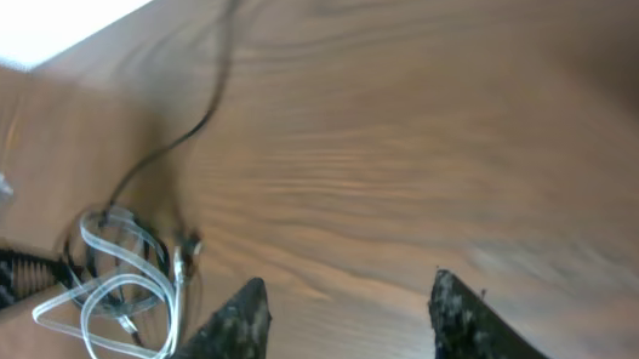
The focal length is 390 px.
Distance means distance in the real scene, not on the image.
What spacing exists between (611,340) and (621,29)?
0.157 metres

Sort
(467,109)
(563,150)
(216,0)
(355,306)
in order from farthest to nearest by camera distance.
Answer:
(216,0)
(355,306)
(467,109)
(563,150)

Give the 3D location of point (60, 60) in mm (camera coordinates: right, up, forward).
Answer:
(-517, 239, 802)

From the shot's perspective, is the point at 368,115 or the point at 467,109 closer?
the point at 467,109

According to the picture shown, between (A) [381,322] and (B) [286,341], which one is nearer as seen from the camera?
(A) [381,322]

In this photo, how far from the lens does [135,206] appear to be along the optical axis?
503 mm

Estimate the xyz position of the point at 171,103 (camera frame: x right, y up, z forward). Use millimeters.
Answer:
(-179, 92, 485)

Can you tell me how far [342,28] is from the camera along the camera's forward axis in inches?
12.67

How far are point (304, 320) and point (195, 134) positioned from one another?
24.4 centimetres

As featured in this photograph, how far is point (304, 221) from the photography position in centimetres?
31.7

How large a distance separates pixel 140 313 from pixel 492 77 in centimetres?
43.8

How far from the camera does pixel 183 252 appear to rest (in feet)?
1.376

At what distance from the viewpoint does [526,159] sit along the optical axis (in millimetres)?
216

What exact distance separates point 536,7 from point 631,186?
0.378ft

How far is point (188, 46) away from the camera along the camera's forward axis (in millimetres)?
480

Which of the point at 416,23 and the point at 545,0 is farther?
the point at 416,23

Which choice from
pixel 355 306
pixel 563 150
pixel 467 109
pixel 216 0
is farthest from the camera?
pixel 216 0

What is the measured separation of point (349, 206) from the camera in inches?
11.45

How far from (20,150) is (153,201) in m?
0.613

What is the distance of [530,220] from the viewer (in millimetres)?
210

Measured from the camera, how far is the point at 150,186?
486mm

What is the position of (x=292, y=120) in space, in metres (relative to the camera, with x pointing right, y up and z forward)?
(-0.023, 0.051, 0.344)

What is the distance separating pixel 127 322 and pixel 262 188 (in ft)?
0.858
